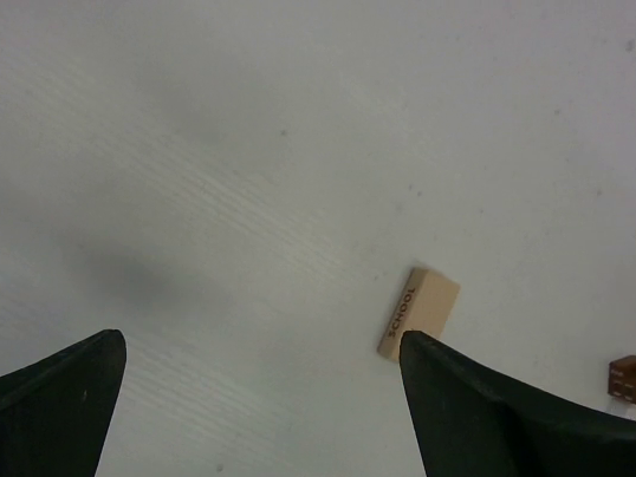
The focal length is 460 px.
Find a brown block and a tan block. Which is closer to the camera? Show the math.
Brown block: at (630, 378), depth: about 36.4 cm
Tan block: at (417, 309), depth: about 27.9 cm
Depths: 27.9 < 36.4
Closer: tan block
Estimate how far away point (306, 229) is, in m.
0.257
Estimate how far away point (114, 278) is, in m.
0.223
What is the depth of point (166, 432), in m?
0.245
